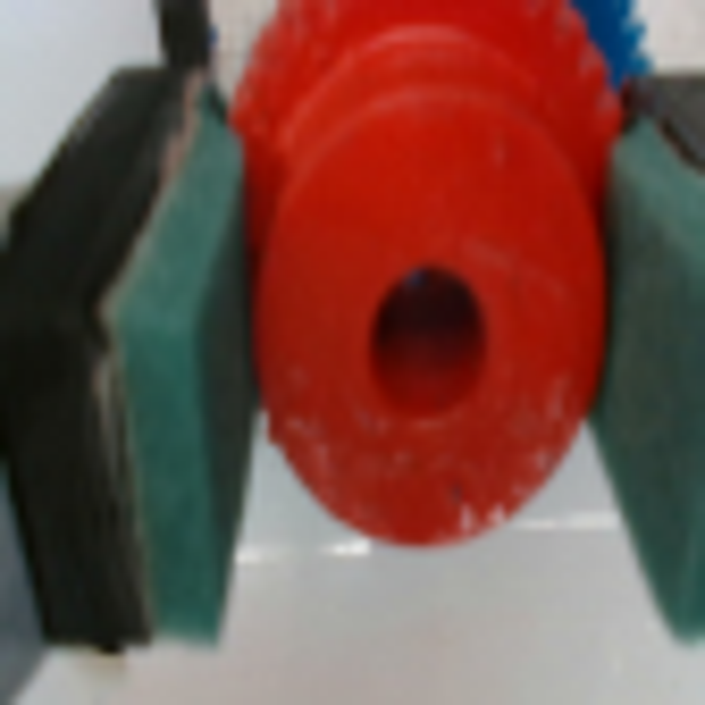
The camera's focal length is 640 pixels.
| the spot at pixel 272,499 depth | 0.38 m |
